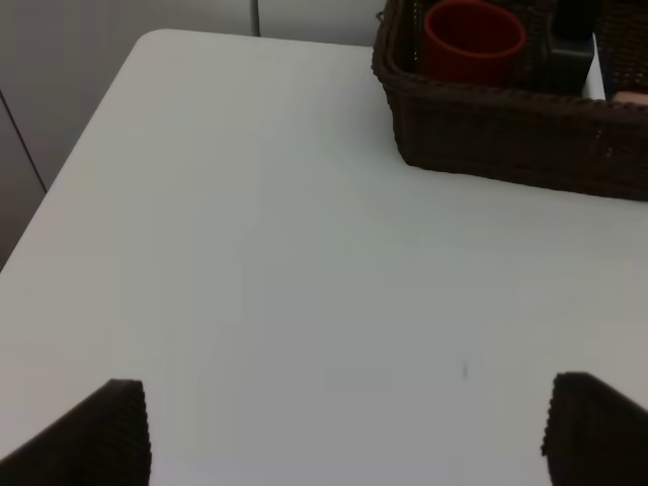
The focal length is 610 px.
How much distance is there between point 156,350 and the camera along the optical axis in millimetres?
409

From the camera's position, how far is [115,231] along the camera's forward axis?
18.71 inches

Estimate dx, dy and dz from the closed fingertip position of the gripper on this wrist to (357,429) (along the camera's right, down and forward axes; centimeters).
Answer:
(1.4, 8.2, 25.4)

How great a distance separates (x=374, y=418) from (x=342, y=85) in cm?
34.6

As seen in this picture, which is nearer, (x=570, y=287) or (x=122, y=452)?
(x=122, y=452)

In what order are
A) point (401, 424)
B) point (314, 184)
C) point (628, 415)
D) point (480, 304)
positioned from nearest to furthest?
1. point (628, 415)
2. point (401, 424)
3. point (480, 304)
4. point (314, 184)

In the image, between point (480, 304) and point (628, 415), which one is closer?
point (628, 415)

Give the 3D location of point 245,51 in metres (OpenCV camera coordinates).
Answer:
(-0.087, -0.203, 0.637)

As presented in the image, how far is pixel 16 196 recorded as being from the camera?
36.49 inches

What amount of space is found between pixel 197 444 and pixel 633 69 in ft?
1.661

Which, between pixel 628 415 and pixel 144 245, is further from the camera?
pixel 144 245

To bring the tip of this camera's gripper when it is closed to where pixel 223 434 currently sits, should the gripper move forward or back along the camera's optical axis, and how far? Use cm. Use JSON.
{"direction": "forward", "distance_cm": 25.0}

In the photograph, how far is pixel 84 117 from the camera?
0.798 metres

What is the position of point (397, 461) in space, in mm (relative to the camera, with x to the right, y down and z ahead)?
(40, 127, 366)

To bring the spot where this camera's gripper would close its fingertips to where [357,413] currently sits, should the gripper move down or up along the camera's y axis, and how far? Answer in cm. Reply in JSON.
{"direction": "down", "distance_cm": 7.4}

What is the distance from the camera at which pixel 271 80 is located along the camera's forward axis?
0.608m

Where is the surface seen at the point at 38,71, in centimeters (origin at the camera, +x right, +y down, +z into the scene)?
(-35.3, -21.4, 75.3)

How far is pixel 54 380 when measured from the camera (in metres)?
0.394

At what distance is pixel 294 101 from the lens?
58.8 cm

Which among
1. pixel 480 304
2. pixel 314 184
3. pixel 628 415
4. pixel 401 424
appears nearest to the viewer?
pixel 628 415

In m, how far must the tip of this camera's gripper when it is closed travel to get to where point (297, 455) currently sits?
0.262

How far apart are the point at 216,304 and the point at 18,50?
49.6cm

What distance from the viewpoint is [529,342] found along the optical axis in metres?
0.421

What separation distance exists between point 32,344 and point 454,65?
0.364 m

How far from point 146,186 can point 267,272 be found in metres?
0.136

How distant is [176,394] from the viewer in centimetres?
39.0

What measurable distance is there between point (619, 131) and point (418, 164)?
15.5cm
